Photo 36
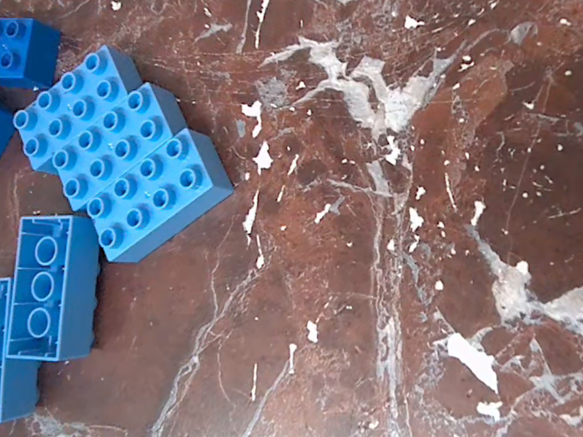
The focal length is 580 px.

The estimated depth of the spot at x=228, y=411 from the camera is eleven inches.
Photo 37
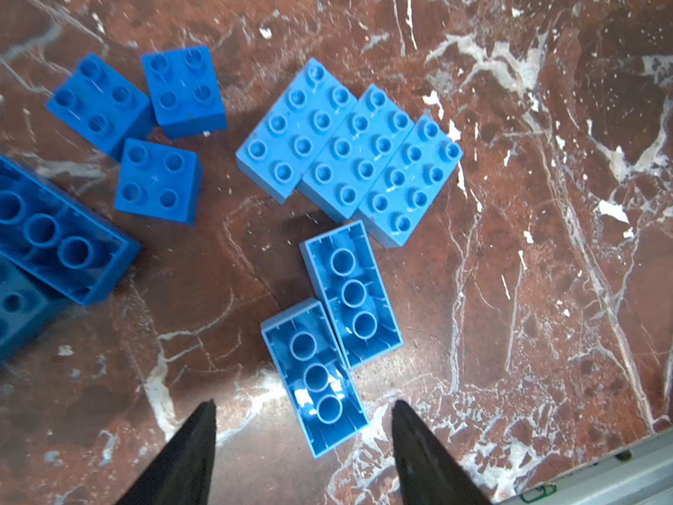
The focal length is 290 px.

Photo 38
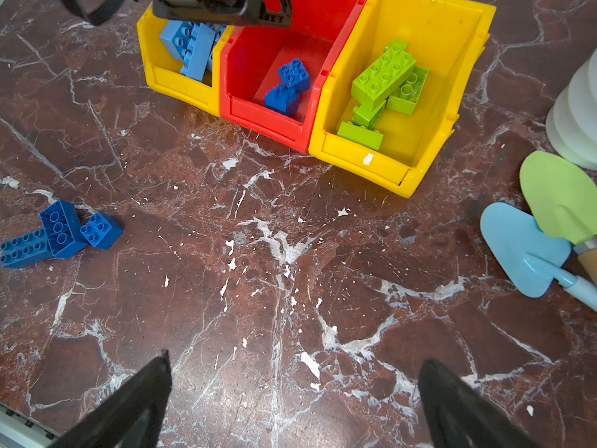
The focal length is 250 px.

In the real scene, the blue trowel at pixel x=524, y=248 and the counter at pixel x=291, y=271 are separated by nine inches, point to point.
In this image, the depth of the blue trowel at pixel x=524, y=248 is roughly ten inches.
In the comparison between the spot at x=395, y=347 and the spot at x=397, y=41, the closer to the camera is the spot at x=395, y=347.
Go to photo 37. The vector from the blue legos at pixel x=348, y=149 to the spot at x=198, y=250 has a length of four inches.
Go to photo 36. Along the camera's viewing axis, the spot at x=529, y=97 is nine inches out.
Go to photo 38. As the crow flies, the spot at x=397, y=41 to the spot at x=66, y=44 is twenty-one inches.
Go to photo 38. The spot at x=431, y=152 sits nine inches from the camera.
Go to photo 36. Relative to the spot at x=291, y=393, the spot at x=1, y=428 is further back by three inches.
